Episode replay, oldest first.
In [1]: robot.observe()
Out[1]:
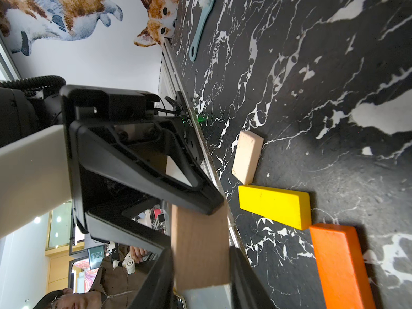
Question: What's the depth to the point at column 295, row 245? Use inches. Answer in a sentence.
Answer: From the lens, the point at column 295, row 245 is about 7.1 inches away.

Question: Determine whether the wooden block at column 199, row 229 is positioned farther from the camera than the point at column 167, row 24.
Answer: no

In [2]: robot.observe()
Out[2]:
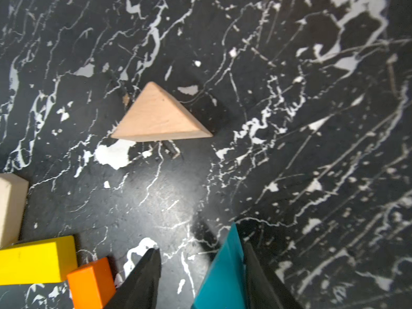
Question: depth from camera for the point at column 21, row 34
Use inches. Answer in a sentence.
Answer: In this image, the depth of the point at column 21, row 34 is roughly 7.1 inches.

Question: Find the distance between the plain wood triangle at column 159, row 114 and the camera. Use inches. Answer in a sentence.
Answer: The plain wood triangle at column 159, row 114 appears at a camera distance of 3.8 inches.

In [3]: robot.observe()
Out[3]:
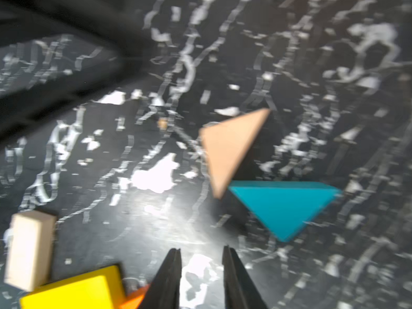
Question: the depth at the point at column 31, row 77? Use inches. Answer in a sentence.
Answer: The depth at the point at column 31, row 77 is 6.7 inches.

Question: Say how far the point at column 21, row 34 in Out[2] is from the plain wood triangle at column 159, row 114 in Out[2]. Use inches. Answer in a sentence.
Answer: The straight-line distance between the point at column 21, row 34 in Out[2] and the plain wood triangle at column 159, row 114 in Out[2] is 8.2 inches.

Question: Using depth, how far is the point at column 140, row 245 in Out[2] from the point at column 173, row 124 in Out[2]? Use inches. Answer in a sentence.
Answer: Between the point at column 140, row 245 in Out[2] and the point at column 173, row 124 in Out[2], the distance is 3.7 inches.

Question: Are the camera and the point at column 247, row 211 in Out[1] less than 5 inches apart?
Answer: no

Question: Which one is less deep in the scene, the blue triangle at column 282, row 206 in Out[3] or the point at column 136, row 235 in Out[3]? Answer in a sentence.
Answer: When the blue triangle at column 282, row 206 in Out[3] and the point at column 136, row 235 in Out[3] are compared by distance to the camera, the closer is the blue triangle at column 282, row 206 in Out[3].

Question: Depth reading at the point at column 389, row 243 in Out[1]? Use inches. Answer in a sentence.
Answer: Looking through the camera, the point at column 389, row 243 in Out[1] is about 4.6 inches away.

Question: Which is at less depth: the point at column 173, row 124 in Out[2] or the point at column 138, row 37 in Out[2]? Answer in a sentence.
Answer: Of the point at column 173, row 124 in Out[2] and the point at column 138, row 37 in Out[2], the shallower in depth is the point at column 173, row 124 in Out[2].

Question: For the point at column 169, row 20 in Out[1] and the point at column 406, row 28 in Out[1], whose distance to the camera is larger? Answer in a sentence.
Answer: Seen from the camera, of the point at column 169, row 20 in Out[1] and the point at column 406, row 28 in Out[1] the further one is the point at column 169, row 20 in Out[1].

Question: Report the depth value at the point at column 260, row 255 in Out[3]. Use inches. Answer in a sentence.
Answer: The point at column 260, row 255 in Out[3] has a depth from the camera of 5.0 inches.

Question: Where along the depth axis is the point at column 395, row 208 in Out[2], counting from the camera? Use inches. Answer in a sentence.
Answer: Along the camera's viewing axis, the point at column 395, row 208 in Out[2] is 3.6 inches out.

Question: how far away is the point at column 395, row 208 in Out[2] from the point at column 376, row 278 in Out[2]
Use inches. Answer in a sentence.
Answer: Taking depth into account, the point at column 376, row 278 in Out[2] and the point at column 395, row 208 in Out[2] are 1.4 inches apart.

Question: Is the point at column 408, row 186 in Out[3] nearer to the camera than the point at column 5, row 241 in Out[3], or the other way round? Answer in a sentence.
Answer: Of the point at column 5, row 241 in Out[3] and the point at column 408, row 186 in Out[3], the lower depth value goes to the point at column 408, row 186 in Out[3].

